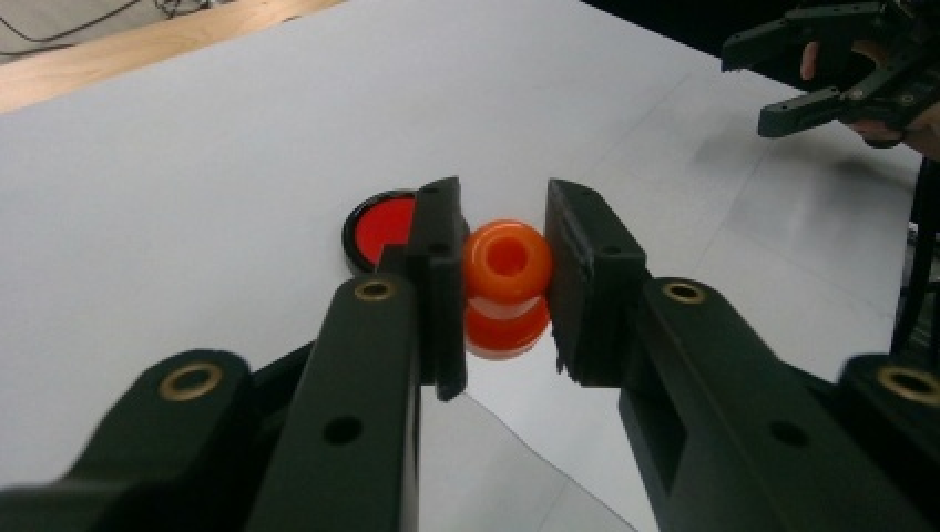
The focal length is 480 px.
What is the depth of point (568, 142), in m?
0.354
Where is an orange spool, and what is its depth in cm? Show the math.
Location: (506, 253)
Endpoints: (507, 220), (507, 357)
Span in pixels = 357 - 220 = 137 px
Actual span: about 3.1 cm
Distance from the camera = focal length * actual span / span in pixels = 480 * 3.1 / 137 = 10.9 cm
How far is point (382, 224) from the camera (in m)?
0.262
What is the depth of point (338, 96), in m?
0.354
